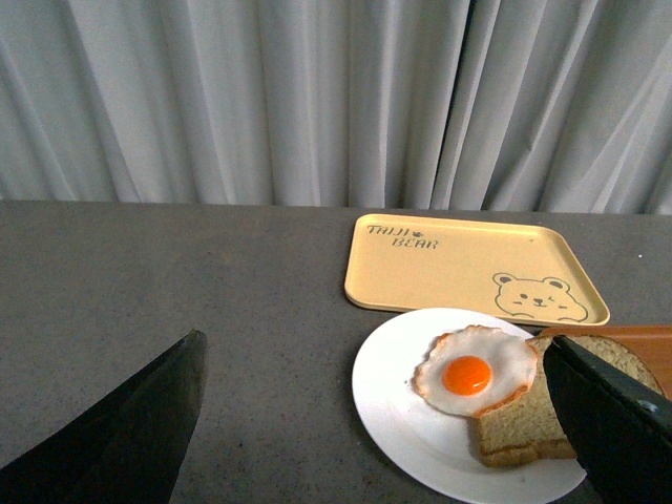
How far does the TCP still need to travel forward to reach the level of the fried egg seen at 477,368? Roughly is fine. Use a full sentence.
The axial distance from the jaws to the fried egg seen at 477,368 is 19 centimetres.
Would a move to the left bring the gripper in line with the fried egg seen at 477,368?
Nope
